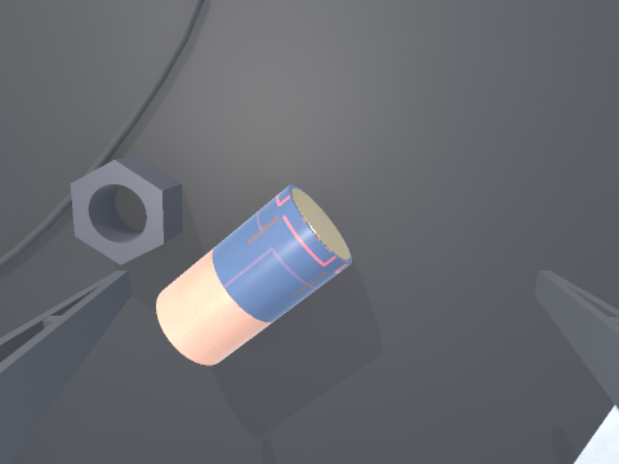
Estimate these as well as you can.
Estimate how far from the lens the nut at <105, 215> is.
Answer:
0.165 metres.
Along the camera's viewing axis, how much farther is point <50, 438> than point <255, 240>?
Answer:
0.066 metres.
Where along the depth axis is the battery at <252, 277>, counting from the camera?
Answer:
0.138 metres.
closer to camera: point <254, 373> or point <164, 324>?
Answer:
Point <164, 324>.
